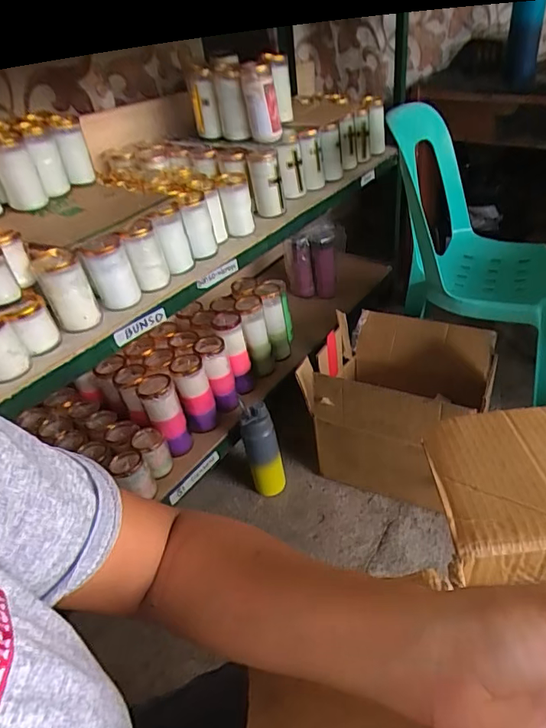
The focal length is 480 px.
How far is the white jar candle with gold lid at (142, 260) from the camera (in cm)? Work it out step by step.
Edges: (131, 222), (159, 290)
Physical size ~ 13.1 cm
Size in the image = sqrt((159 - 131)**2 + (290 - 222)**2) = 74 px
Depth = focal length * physical size / size in the image = 480 * 13.1 / 74 = 85.0 cm
